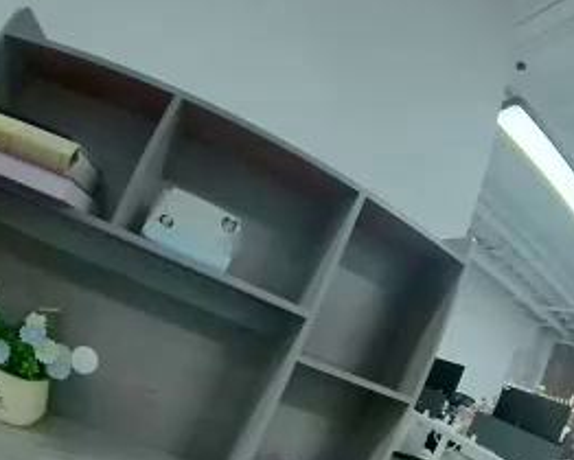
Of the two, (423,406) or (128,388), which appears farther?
(423,406)

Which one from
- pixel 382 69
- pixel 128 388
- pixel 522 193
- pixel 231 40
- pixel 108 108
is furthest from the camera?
pixel 522 193

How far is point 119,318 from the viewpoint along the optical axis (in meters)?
0.51

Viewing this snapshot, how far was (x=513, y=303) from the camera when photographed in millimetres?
4172

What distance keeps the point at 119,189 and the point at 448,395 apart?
3.23 metres

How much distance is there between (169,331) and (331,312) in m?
0.31

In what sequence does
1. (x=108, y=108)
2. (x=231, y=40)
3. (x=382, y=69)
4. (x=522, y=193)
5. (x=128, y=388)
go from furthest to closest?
(x=522, y=193) > (x=382, y=69) > (x=231, y=40) > (x=108, y=108) > (x=128, y=388)

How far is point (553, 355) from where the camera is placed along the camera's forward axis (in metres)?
4.40

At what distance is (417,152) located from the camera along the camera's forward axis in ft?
2.50

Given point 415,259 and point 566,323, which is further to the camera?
point 566,323

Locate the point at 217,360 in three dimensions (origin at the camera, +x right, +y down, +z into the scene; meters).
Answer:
(-0.125, 0.230, 0.549)

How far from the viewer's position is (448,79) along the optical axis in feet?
2.75

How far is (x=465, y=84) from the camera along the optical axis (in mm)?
859

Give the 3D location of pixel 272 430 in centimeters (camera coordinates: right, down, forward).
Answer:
(-2.6, 39.2, 56.8)

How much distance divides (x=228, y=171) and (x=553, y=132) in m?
1.96

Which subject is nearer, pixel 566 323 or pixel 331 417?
pixel 331 417

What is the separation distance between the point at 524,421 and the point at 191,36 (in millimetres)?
3045

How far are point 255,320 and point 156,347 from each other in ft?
0.60

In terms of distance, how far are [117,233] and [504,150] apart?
8.924 ft

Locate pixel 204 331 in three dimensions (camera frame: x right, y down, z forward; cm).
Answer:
(-14.6, 17.6, 55.0)

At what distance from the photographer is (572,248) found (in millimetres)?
2796

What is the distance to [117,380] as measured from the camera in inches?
19.28

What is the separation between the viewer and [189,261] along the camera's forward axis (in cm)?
44.0
